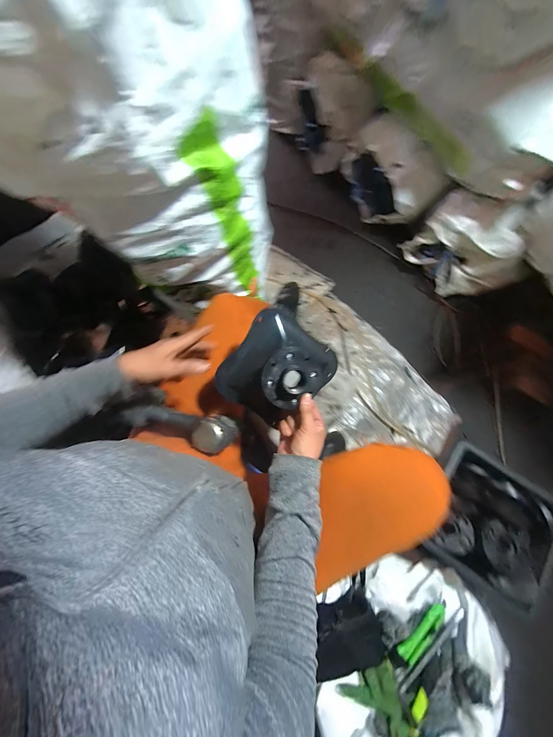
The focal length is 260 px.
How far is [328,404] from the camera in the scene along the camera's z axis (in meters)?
0.64

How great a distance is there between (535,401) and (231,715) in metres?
1.19

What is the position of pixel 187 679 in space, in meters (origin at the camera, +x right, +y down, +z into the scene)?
(-0.048, 0.167, 0.137)

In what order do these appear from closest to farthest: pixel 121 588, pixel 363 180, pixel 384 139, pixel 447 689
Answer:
1. pixel 121 588
2. pixel 447 689
3. pixel 384 139
4. pixel 363 180

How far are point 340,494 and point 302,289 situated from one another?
812 mm

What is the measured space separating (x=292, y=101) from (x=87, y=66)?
121.6 centimetres

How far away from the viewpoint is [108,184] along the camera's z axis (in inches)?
13.87

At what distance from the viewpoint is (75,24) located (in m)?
0.23

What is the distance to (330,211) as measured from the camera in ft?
4.44

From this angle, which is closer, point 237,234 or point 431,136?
point 237,234

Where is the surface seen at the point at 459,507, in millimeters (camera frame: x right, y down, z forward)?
(402, 305, 562)

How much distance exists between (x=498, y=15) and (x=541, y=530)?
0.98 m

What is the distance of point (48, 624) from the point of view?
0.12 metres

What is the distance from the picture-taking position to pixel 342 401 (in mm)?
642

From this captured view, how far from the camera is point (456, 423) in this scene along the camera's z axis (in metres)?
0.84

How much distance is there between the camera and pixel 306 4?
0.91m

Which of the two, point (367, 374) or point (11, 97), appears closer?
point (11, 97)

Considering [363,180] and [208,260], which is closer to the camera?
[208,260]

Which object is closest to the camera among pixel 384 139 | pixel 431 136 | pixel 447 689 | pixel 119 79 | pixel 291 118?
pixel 119 79

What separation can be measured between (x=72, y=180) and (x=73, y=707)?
49.3 cm

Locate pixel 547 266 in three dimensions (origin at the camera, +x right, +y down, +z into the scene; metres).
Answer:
(0.817, -0.308, 0.770)

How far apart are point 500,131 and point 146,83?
843 mm

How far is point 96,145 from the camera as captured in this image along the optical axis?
31.2 cm
